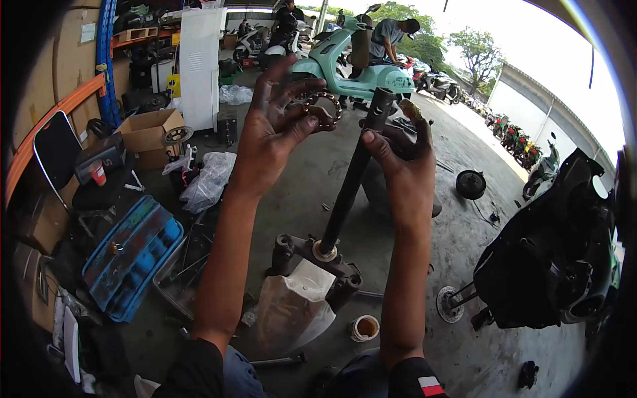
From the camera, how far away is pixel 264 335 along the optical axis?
488mm

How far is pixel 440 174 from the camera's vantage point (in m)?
1.820

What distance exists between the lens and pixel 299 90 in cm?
22.5

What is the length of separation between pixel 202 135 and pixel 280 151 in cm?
111.4

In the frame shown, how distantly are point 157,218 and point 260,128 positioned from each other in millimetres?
756

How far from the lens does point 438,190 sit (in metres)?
1.587

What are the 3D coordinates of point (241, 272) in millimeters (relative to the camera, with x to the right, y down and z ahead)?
(-113, 111, 271)

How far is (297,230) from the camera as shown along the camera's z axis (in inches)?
40.54

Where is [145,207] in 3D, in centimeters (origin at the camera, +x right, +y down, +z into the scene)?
(-75.3, 4.4, 65.0)

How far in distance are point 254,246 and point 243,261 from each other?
715 mm

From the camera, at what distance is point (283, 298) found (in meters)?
0.485

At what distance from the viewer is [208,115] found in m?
1.294

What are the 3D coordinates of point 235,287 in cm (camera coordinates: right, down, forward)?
(-12.4, 13.3, 26.4)

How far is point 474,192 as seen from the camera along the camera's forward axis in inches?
58.18

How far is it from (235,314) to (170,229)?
63.4 centimetres

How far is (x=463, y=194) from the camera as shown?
5.364 ft

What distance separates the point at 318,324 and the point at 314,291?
9.8 centimetres

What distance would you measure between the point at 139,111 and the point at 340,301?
255.5cm
